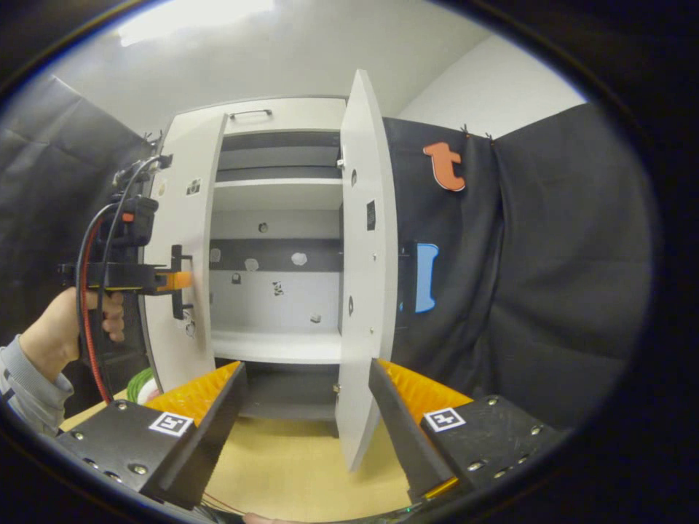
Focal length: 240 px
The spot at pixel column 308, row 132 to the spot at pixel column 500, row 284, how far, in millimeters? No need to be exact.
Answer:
930 millimetres
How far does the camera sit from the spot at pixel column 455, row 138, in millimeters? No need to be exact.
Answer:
870 millimetres
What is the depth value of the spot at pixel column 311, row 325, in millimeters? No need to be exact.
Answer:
658 millimetres
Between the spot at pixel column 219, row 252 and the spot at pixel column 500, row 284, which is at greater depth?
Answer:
The spot at pixel column 500, row 284
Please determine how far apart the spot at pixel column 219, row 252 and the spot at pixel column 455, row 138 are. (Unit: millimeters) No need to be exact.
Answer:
1121 millimetres
